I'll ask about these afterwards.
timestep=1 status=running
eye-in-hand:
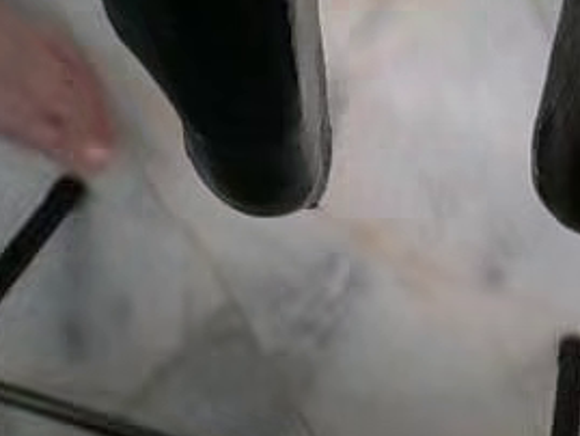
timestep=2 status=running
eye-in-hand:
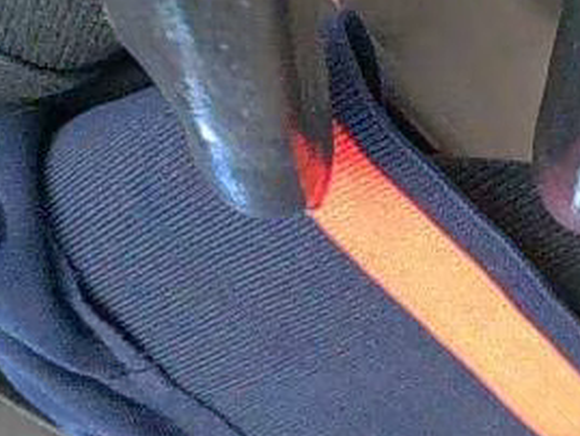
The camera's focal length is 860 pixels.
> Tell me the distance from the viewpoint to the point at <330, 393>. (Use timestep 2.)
158mm
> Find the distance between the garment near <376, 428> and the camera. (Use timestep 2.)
162mm
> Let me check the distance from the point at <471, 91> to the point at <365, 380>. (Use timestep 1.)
226mm
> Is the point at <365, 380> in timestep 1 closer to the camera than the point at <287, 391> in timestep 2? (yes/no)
No
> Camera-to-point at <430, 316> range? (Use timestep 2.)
149mm
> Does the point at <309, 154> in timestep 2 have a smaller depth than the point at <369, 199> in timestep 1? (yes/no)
Yes
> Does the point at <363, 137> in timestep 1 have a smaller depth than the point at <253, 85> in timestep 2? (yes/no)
No
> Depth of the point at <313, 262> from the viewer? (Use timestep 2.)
146mm
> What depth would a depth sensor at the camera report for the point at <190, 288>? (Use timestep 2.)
151mm
